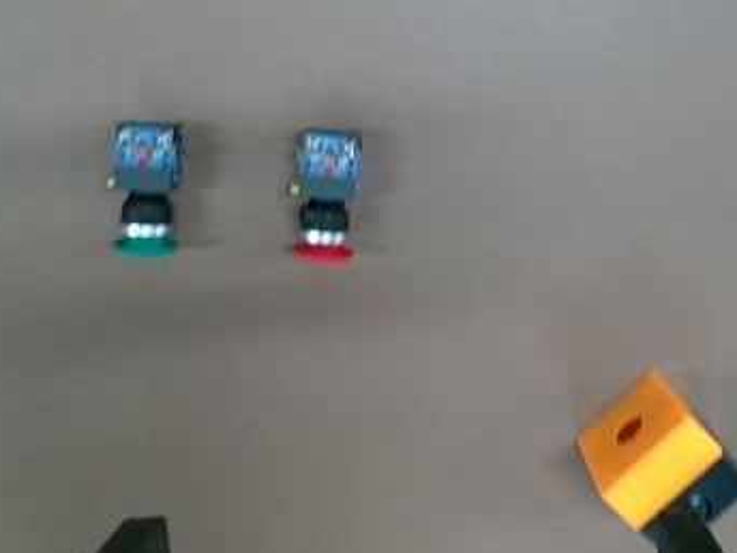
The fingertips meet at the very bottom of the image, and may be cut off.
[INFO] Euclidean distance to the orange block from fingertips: 36.1 centimeters
